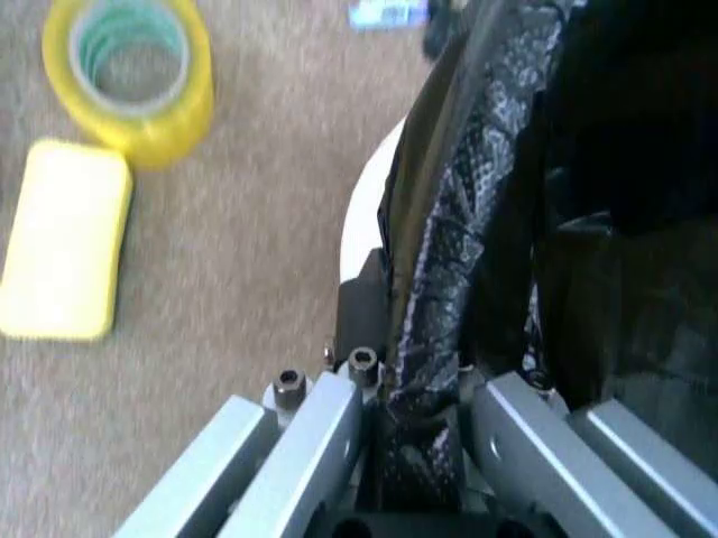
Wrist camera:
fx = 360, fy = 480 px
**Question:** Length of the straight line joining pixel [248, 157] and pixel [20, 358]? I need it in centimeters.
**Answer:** 21.2 centimeters

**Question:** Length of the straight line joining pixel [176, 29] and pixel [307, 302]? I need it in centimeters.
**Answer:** 20.9 centimeters

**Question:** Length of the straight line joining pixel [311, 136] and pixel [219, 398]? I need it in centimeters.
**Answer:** 20.6 centimeters

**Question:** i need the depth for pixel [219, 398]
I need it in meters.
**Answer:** 0.304 meters

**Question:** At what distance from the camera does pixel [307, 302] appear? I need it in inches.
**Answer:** 13.4 inches

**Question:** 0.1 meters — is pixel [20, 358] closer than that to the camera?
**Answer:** No

